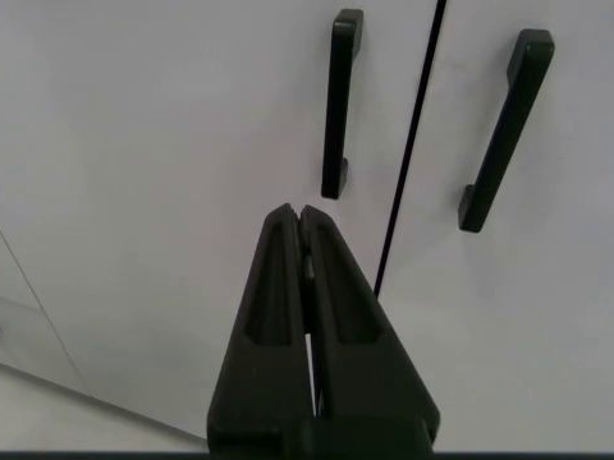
Does the gap between the lens and the spot at (40, 60) exceed 57 centimetres?
No
What's the spatial distance between the spot at (493, 256) and the spot at (560, 238) (cm)? Just the number.
3.4
How far away does the spot at (560, 238) sit from the point where this was shot (cm)? Just the number.
23.3
Please tell me the depth of the spot at (230, 202) as seen from the camera. Answer in cm. Just the number.
27.6
State how much farther from the camera the spot at (228, 274) is than the spot at (578, 191). Answer in cm. Just the number.
11.8
What distance separates the spot at (416, 320) from the camera (cm)? Just the number.
30.6
